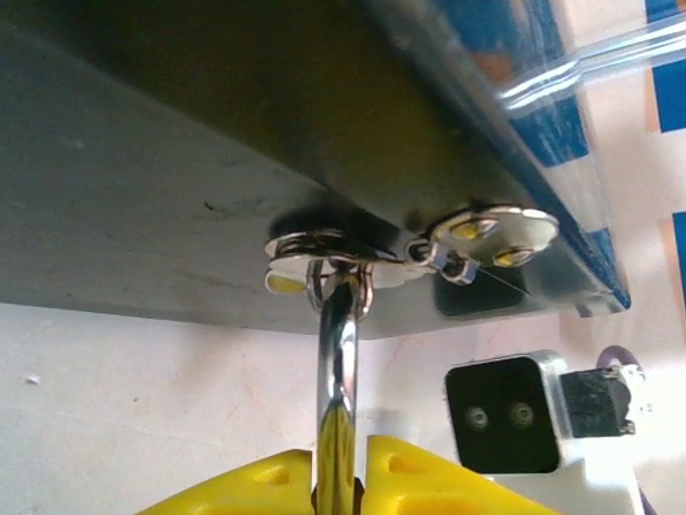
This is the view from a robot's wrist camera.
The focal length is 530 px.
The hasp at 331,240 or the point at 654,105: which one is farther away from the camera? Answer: the point at 654,105
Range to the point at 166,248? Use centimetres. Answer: about 7.8cm
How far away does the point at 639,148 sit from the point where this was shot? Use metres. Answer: about 0.696m
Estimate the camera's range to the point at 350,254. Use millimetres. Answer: about 72mm
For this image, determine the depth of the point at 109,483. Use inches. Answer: about 4.4in
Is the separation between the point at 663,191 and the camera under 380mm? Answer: nope
